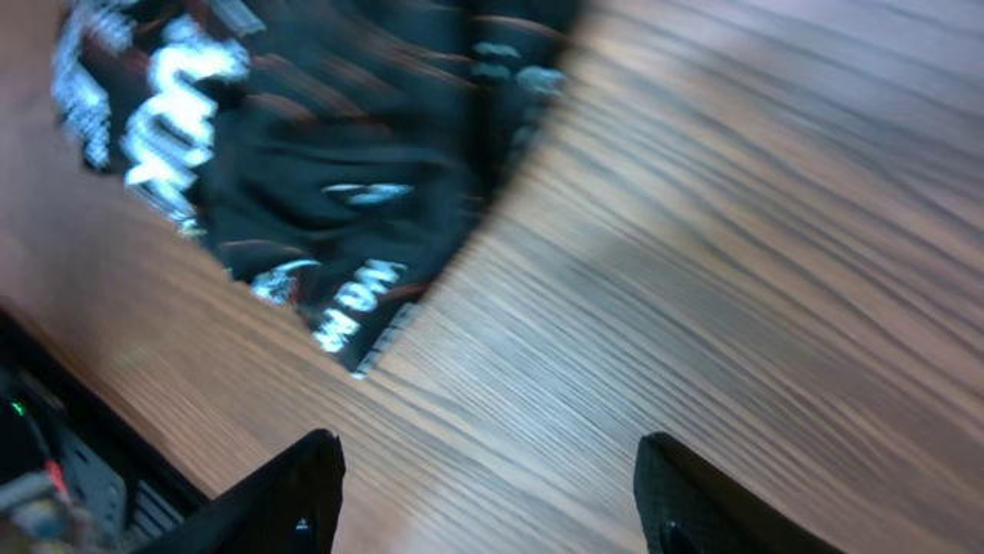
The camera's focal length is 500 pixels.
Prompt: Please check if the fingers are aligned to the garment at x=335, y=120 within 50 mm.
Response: no

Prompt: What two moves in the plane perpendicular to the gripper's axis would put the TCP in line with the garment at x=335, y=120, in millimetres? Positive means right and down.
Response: [-52, -49]

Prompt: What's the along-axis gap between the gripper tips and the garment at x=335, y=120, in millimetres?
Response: 103

